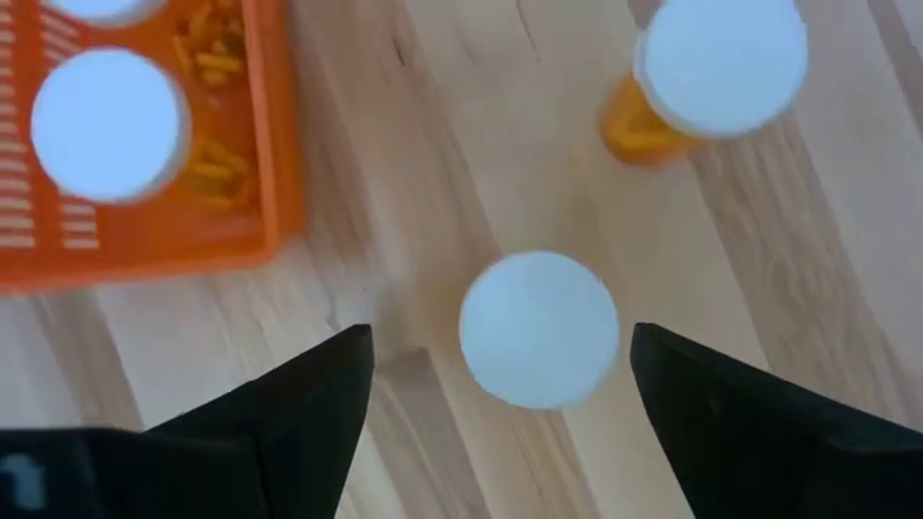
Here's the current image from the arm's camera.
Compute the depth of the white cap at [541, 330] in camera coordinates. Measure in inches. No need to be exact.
Roughly 5 inches.
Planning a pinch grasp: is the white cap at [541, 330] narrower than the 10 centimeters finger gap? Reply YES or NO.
YES.
